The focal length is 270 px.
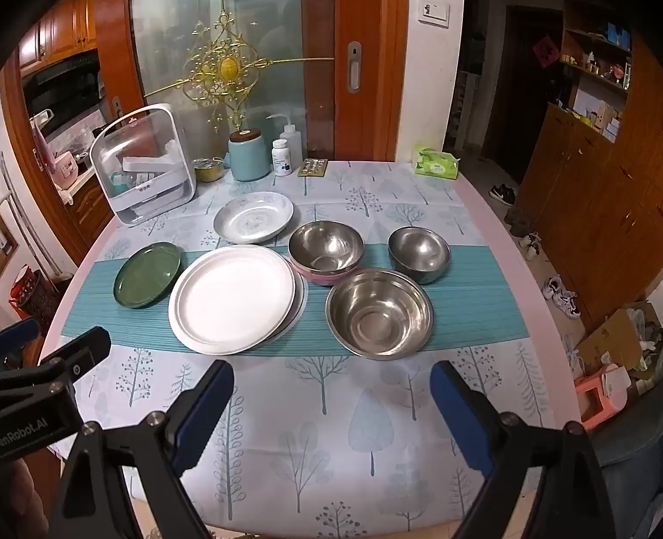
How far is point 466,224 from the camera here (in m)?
0.57

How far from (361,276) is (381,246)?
13.6 cm

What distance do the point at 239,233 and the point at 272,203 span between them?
0.11 metres

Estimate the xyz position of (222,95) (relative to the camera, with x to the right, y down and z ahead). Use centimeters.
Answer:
(-32.0, -52.5, 62.1)

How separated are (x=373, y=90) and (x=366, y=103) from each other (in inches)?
1.83

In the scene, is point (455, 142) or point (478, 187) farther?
point (455, 142)

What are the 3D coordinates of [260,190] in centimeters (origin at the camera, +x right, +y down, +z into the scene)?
(-18.7, -21.1, 66.5)

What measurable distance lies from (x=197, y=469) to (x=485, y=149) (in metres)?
3.75

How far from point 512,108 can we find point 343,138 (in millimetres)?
2751

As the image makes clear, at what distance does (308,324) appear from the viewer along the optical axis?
40.1 cm

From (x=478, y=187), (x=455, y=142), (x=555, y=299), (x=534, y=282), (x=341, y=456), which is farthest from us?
(x=455, y=142)

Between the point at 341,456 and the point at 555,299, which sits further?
the point at 555,299

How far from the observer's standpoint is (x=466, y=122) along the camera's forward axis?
2563 millimetres

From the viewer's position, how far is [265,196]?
60.2 cm

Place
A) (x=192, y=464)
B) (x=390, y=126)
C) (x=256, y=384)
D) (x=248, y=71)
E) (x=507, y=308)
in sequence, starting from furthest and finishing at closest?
(x=390, y=126) → (x=248, y=71) → (x=507, y=308) → (x=256, y=384) → (x=192, y=464)

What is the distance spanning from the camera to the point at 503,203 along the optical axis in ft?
6.58

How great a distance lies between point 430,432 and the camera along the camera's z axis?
28.4 centimetres

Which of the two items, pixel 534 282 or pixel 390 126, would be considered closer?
pixel 534 282

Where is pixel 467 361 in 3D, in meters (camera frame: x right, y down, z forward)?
(0.209, 0.137, 0.351)

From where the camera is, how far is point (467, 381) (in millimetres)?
328

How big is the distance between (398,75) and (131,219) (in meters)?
0.84

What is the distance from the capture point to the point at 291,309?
419 mm

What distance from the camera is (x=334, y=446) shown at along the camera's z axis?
0.28 m
